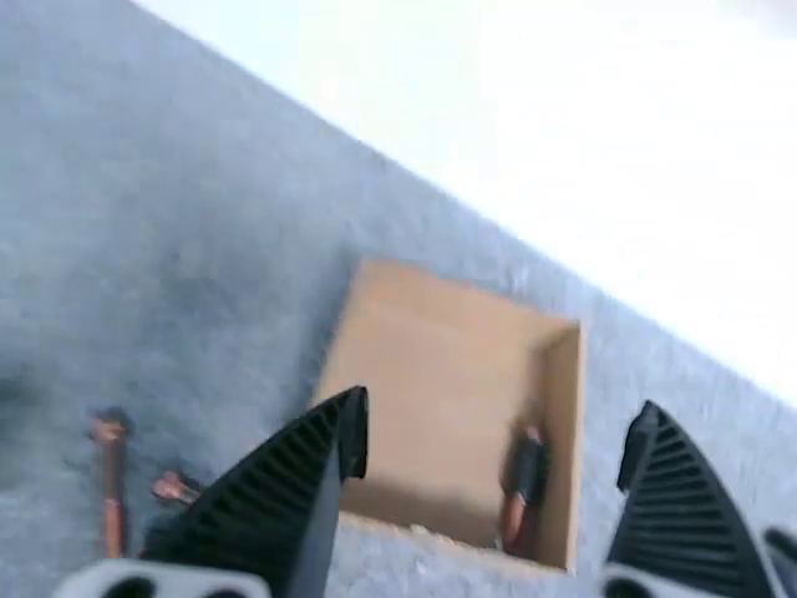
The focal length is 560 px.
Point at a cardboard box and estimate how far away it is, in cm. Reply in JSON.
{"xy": [457, 364], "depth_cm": 39.6}
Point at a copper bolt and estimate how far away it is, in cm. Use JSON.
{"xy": [108, 430], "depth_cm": 33.3}
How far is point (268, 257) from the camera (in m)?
0.407
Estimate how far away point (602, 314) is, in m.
0.441
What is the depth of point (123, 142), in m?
0.428
